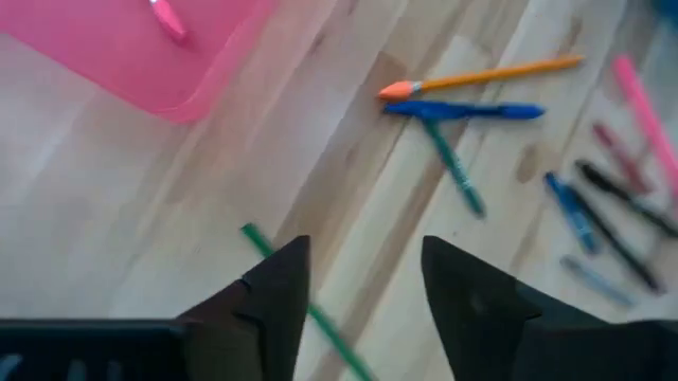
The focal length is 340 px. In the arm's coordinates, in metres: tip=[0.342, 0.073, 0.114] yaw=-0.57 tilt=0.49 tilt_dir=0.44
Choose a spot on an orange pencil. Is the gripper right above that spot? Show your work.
Orange pencil: pixel (396, 91)
Where the gripper would land: (306, 232)
Error right in the picture: about 0.062 m
Error up in the picture: about 0.099 m
Picture right, in the arm's axes = (cos(yaw), sin(yaw)) = (cos(-0.57), sin(-0.57)) = (0.842, -0.540)
Picture up, in the arm's axes = (-sin(yaw), cos(yaw)) = (0.540, 0.842)
Move = error right * picture right + error up * picture up = 0.062 * (0.842, -0.540) + 0.099 * (0.540, 0.842) = (0.106, 0.050) m
Goal = tip + move = (0.342, 0.073) + (0.106, 0.050) = (0.448, 0.123) m
Length of the move = sqrt(0.106^2 + 0.050^2) = 0.117 m
Lined up (within 0.02 m)? 0.117 >= 0.02, so no
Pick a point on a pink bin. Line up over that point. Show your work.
Pink bin: pixel (104, 36)
Where the gripper would land: (306, 232)
Error right in the picture: about -0.123 m
Error up in the picture: about 0.118 m
Picture right, in the arm's axes = (cos(yaw), sin(yaw)) = (cos(-0.57), sin(-0.57)) = (0.842, -0.540)
Picture up, in the arm's axes = (-sin(yaw), cos(yaw)) = (0.540, 0.842)
Move = error right * picture right + error up * picture up = -0.123 * (0.842, -0.540) + 0.118 * (0.540, 0.842) = (-0.040, 0.166) m
Goal = tip + move = (0.342, 0.073) + (-0.040, 0.166) = (0.302, 0.239) m
Length of the move = sqrt((-0.040)^2 + 0.166^2) = 0.171 m
Already lined up (within 0.02 m)? 0.171 >= 0.02, so no
